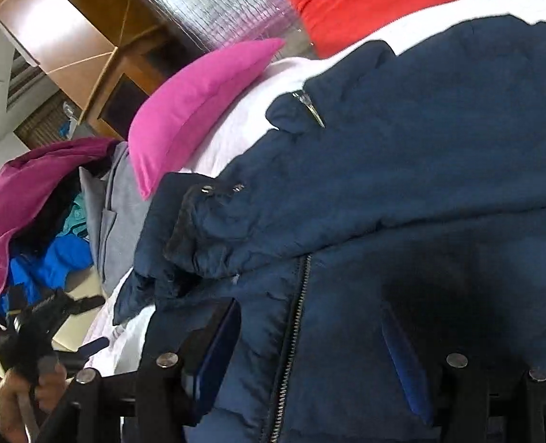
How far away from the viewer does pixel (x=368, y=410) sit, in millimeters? 103 millimeters.
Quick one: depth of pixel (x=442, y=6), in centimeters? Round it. 38 centimeters.
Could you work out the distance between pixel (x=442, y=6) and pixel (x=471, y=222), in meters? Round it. 0.53 meters.
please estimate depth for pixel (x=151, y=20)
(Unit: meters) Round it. 0.87 meters.
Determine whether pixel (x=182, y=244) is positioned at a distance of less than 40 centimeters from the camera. Yes.
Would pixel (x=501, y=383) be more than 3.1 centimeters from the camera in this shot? Yes.
